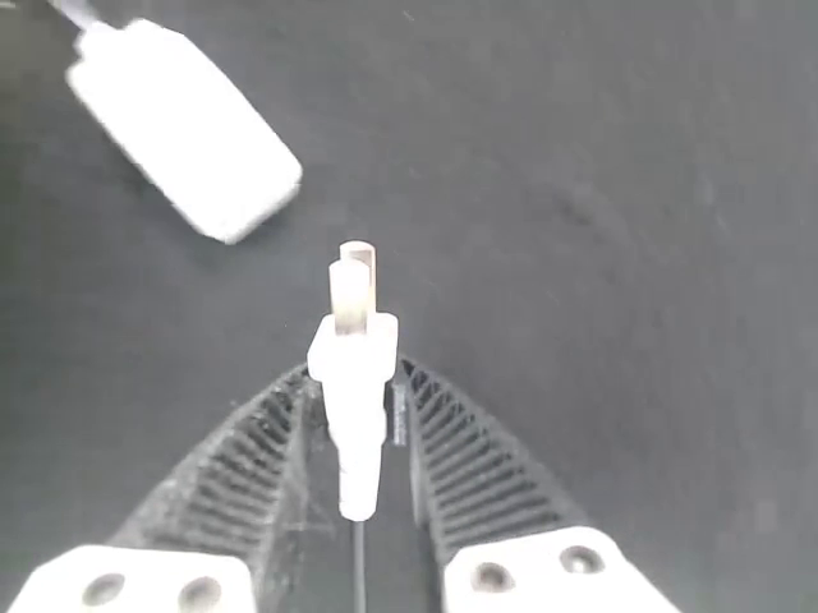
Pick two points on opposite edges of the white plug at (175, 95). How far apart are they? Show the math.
Real span ≈ 3.1 cm
Edge pixels: (120, 146), (211, 63)
Span in the image = √((211 - 120)² + (146 - 63)²) = 123 px
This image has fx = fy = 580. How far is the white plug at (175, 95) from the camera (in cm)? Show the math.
Depth = focal length × real span / span in the image = 580 × 3.1 / 123 = 14.6 cm
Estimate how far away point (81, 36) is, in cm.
15.8
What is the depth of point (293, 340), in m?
0.17
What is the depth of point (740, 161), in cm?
21.3
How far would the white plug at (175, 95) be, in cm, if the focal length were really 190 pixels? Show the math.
Depth = focal length × real span / span in the image = 190 × 3.1 / 123 = 4.8 cm
